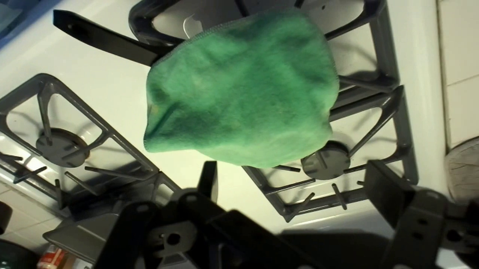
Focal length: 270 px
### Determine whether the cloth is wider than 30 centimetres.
No

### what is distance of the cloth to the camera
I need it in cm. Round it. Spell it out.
Twenty-four centimetres

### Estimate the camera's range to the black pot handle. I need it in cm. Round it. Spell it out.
Twenty-five centimetres

